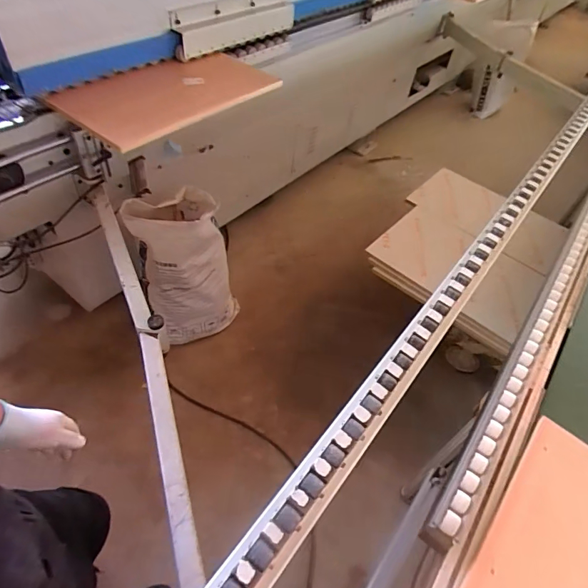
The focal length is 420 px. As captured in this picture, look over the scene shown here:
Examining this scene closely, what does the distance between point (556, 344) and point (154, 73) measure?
1.24m

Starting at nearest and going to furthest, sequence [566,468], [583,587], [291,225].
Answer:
[583,587]
[566,468]
[291,225]

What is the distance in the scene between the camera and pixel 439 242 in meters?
1.75

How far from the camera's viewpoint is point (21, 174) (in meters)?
1.07

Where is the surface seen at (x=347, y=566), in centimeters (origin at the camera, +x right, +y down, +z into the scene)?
(16.5, 84.7, 129.5)

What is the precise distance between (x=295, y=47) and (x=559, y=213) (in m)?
1.57

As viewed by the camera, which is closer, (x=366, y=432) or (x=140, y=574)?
(x=366, y=432)

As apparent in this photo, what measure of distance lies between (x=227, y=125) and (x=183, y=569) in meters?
1.40

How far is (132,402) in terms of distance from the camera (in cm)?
146.7

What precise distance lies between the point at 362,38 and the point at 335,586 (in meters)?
2.19

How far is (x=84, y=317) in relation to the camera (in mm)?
1683

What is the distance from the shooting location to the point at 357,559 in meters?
1.31

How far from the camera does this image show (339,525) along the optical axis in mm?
1335

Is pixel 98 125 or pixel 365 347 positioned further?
pixel 365 347

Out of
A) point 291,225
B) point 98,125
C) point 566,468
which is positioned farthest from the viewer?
point 291,225

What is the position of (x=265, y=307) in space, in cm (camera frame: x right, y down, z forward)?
(-12.4, 6.0, 178.5)

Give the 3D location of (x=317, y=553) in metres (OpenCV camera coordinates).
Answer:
(0.072, 0.810, 1.304)

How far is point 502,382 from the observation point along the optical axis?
0.78 metres

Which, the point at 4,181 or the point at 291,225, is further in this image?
the point at 291,225

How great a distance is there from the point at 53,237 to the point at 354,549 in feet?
4.42

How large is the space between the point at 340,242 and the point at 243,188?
1.917ft

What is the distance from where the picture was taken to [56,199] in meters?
1.22

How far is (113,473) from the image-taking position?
130.4 cm
